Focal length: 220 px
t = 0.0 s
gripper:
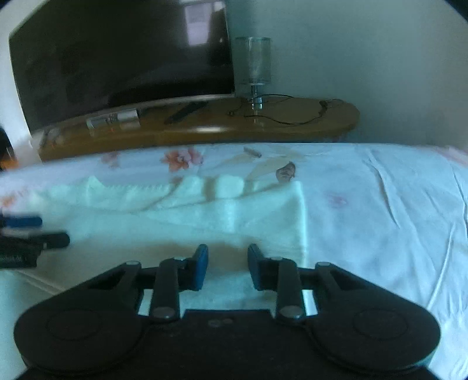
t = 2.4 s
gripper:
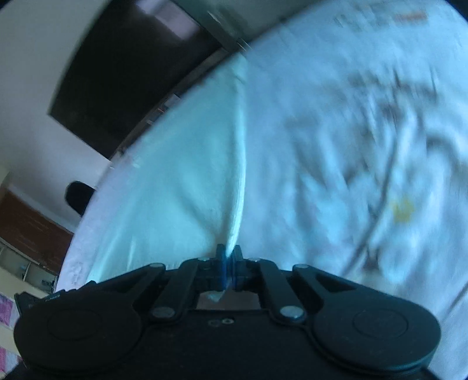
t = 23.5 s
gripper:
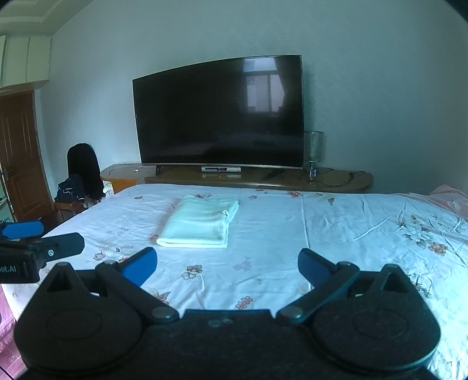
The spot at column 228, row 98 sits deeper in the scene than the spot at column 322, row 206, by forty-five centimetres.
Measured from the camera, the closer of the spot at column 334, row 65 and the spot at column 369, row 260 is the spot at column 369, row 260.
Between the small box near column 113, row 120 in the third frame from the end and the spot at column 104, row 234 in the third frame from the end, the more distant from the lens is the small box near column 113, row 120 in the third frame from the end.
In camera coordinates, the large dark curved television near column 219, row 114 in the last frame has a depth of one hundred twenty-four centimetres.
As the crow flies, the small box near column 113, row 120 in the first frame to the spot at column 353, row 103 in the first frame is one hundred six centimetres.
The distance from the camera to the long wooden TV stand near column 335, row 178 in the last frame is one hundred twenty centimetres.
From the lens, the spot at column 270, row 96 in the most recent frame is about one hundred eleven centimetres away.
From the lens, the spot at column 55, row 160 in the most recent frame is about two hundred twenty-seven centimetres away.
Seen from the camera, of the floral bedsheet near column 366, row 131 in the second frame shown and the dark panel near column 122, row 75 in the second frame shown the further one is the dark panel.
